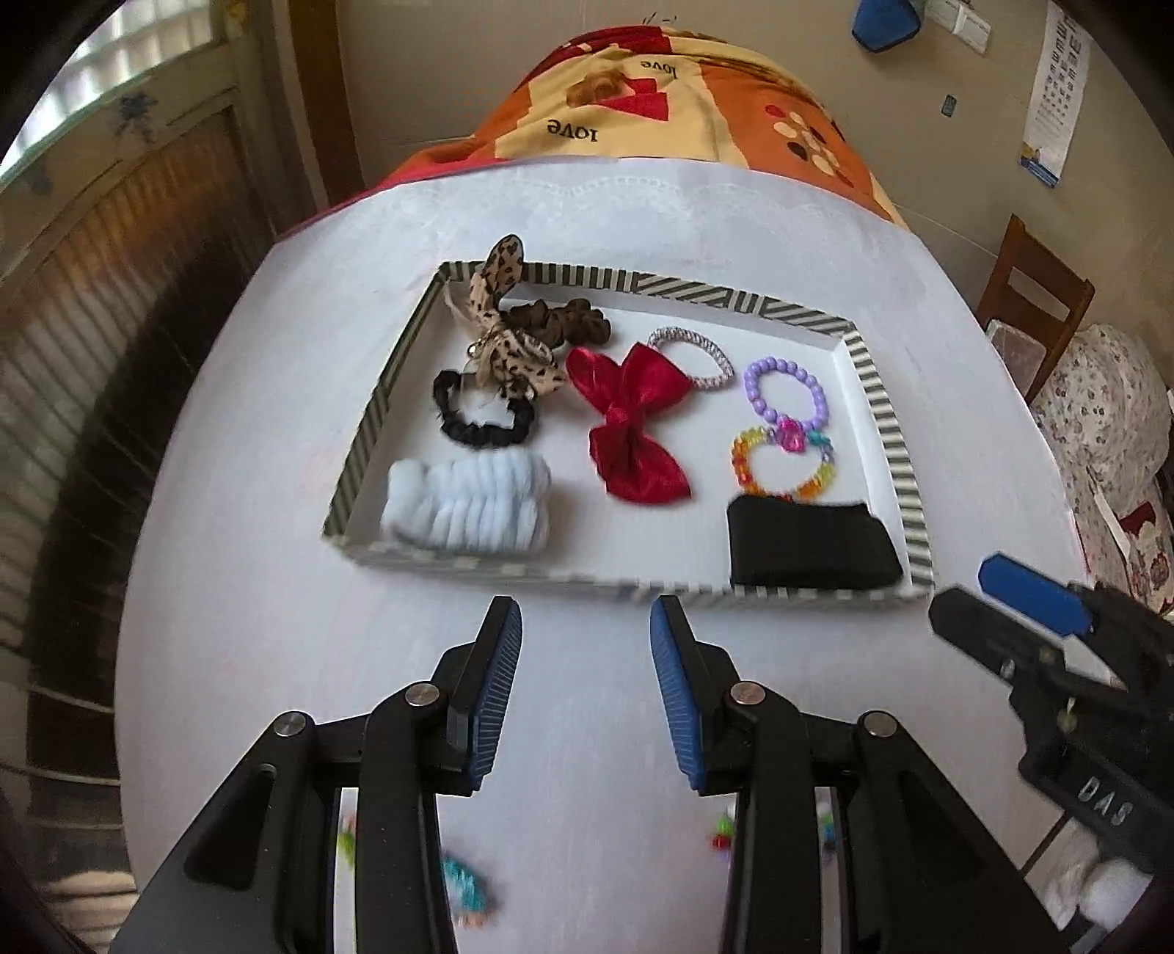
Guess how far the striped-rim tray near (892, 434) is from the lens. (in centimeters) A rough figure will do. Around 26 cm.
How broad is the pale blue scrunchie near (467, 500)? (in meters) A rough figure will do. That'd be about 0.05 m.
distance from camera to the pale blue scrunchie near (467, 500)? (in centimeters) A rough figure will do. It's roughly 21 cm from the lens.
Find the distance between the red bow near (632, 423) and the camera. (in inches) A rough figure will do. 10 in.
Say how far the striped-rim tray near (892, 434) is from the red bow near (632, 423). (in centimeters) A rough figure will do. roughly 18 cm
